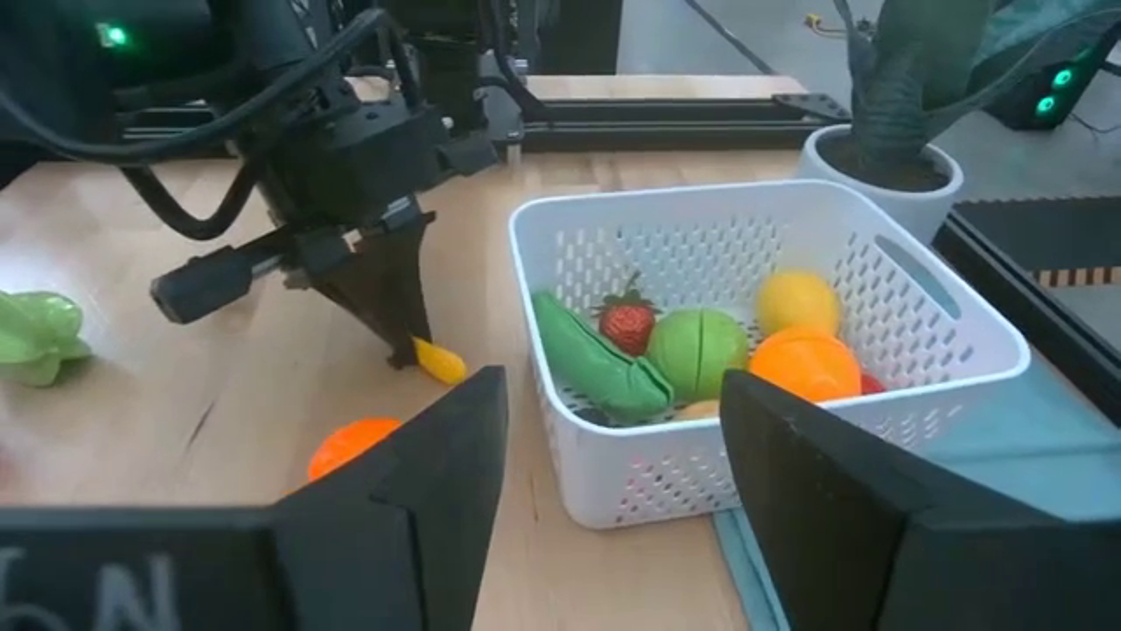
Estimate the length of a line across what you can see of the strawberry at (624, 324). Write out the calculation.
Real size ≈ 3.1 cm
Endpoints: (607, 337), (652, 303)
Size in pixels = √((652 - 607)² + (337 - 303)²) = 56 px
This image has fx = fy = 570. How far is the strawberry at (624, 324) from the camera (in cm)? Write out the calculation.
Distance = focal length × real size / size in pixels = 570 × 3.1 / 56 = 31.6 cm
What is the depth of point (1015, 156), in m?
2.428
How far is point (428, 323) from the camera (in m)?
0.322
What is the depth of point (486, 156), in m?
0.314
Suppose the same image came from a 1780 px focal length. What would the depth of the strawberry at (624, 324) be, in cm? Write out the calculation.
Distance = focal length × real size / size in pixels = 1780 × 3.1 / 56 = 98.5 cm
